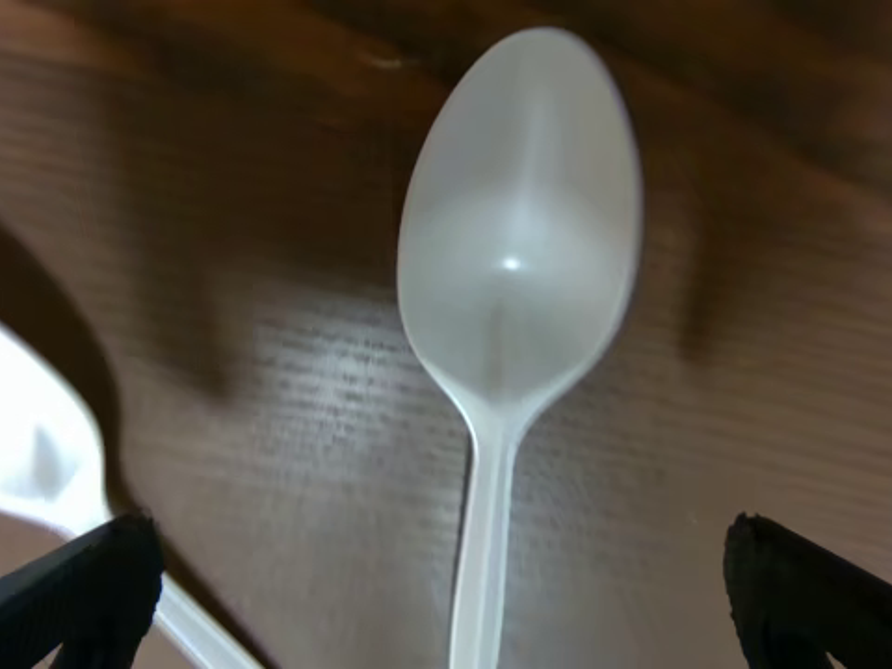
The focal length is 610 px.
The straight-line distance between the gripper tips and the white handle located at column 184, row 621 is 8.1 centimetres.
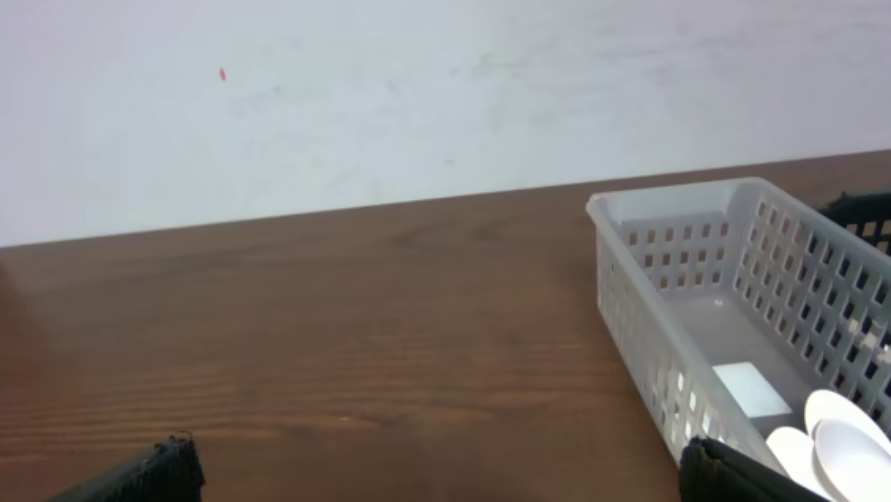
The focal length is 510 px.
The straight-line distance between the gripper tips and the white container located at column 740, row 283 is 36.8 centimetres.
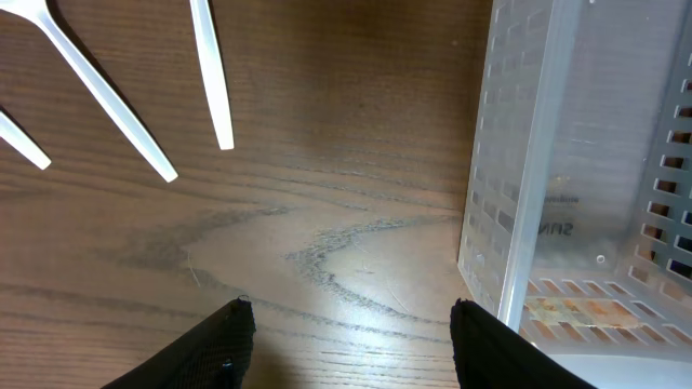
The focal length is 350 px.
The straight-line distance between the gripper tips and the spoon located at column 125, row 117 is 17.8 centimetres.
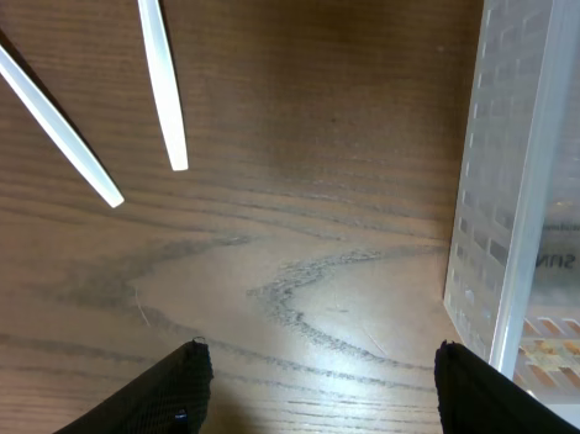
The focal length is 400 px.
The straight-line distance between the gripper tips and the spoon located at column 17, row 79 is 19.8 centimetres.
